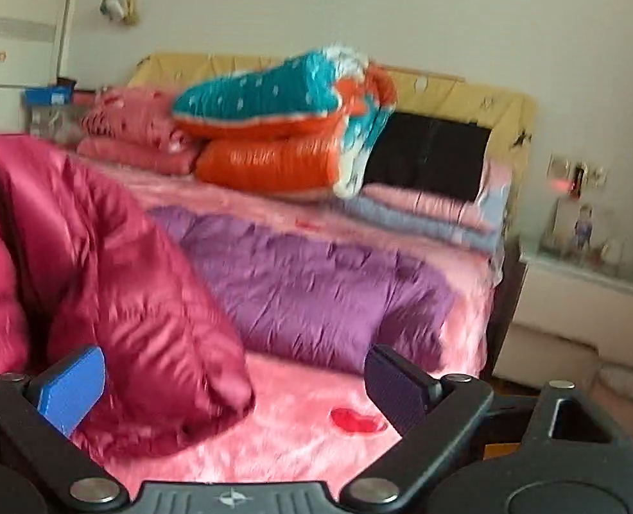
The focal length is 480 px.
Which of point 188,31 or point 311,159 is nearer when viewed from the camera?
point 311,159

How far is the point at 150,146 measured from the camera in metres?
1.62

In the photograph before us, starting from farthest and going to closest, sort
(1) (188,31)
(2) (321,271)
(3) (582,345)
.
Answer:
(1) (188,31) → (3) (582,345) → (2) (321,271)

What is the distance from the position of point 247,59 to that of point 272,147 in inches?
31.41

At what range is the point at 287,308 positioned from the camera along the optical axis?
0.55 meters

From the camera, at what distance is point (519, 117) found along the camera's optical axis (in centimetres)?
157.1

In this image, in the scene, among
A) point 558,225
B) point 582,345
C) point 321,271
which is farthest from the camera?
point 558,225

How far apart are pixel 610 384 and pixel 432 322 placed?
93.0 centimetres

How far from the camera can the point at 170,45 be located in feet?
7.01

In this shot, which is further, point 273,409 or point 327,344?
point 327,344

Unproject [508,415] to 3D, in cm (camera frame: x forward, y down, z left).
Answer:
(8.6, 3.1, -3.9)

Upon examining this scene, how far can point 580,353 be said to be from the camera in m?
1.28

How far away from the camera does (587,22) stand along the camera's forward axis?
1424mm

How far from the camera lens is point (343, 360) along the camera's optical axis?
521 millimetres

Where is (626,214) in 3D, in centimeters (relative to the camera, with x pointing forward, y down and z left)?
(149.7, -14.4, -116.4)

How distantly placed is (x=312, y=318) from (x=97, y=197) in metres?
0.32

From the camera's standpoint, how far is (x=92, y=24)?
7.540 feet

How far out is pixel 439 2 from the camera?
64.41 inches

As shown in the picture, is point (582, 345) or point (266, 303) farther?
point (582, 345)

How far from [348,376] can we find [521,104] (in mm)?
1445

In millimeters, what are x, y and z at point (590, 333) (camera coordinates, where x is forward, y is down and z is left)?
(1260, 231, -838)

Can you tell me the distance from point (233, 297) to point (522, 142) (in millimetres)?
1389

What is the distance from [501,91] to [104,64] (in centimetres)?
203.3
